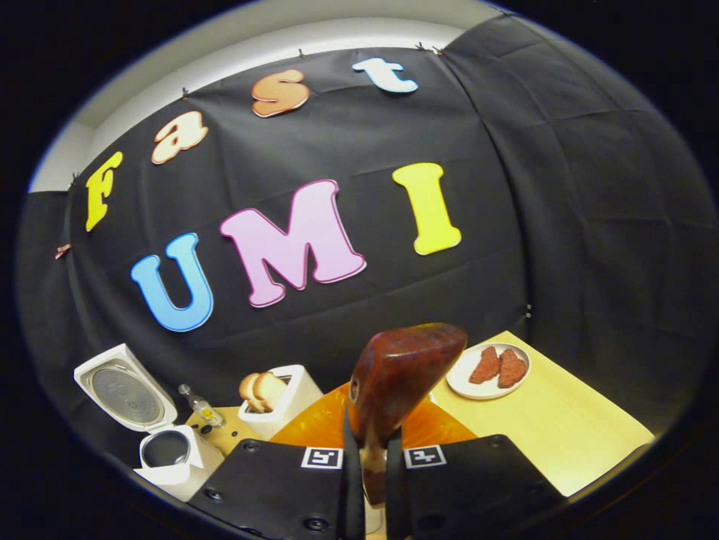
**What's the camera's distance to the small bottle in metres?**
approximately 0.460 metres

